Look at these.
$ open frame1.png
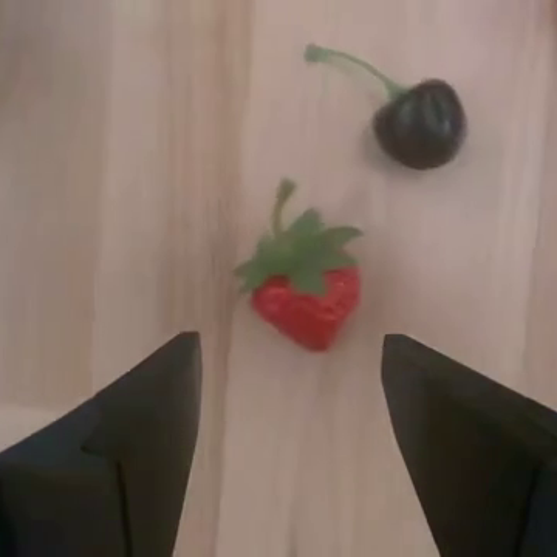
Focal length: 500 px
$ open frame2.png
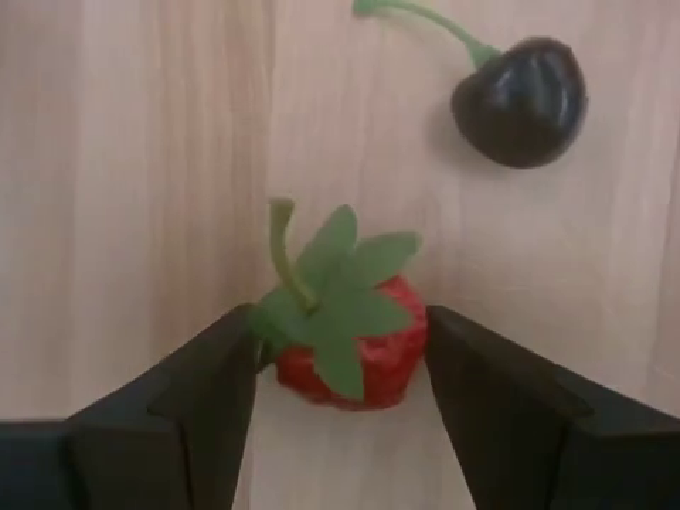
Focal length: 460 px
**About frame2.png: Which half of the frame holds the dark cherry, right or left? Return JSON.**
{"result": "right"}

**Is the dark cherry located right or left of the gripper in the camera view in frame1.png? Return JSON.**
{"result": "right"}

